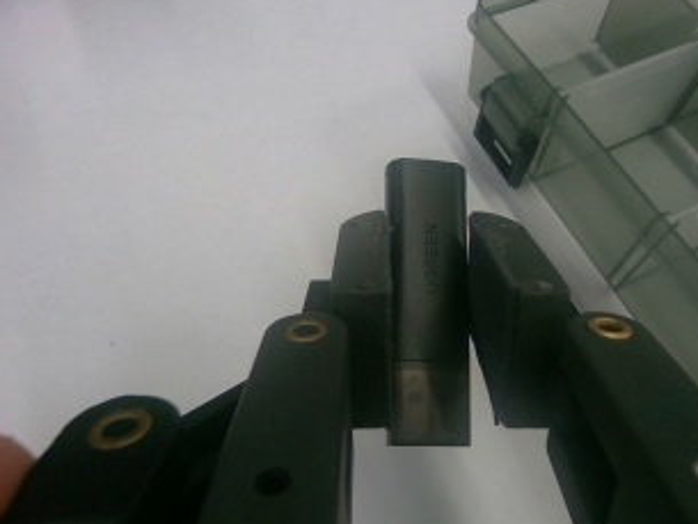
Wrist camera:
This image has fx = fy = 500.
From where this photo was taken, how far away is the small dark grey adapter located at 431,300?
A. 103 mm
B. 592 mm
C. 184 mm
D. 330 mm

A

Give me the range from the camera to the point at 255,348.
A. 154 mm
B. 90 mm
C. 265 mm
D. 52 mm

A

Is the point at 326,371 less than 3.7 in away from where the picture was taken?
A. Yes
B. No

A

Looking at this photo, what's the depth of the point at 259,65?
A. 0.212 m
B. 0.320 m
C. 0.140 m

A

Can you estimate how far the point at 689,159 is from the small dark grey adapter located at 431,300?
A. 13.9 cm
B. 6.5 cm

A

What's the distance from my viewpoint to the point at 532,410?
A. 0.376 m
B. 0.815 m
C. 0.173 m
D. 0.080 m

D

